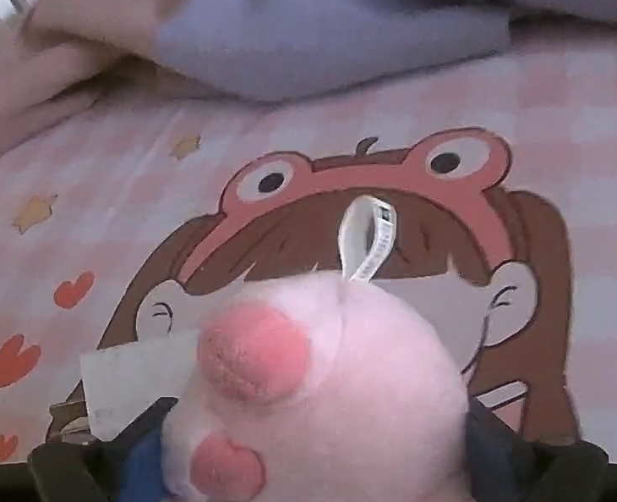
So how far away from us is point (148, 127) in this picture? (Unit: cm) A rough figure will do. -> 40
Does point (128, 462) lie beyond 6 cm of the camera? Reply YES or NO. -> YES.
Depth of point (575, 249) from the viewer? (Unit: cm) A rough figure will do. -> 22
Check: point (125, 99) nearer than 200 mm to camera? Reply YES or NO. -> NO.
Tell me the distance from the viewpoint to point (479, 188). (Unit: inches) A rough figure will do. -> 10
